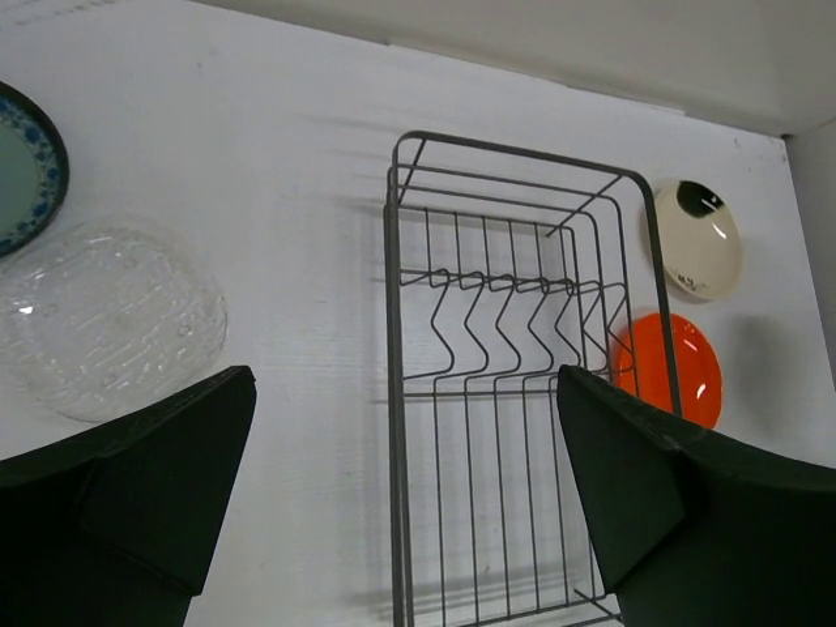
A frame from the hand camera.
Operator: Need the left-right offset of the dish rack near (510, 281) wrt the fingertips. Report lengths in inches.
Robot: right by 3.8
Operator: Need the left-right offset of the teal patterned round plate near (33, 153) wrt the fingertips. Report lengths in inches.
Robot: left by 11.1
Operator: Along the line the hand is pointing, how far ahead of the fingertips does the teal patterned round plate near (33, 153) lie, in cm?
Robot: 25.4
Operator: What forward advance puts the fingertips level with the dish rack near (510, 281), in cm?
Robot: 27.8
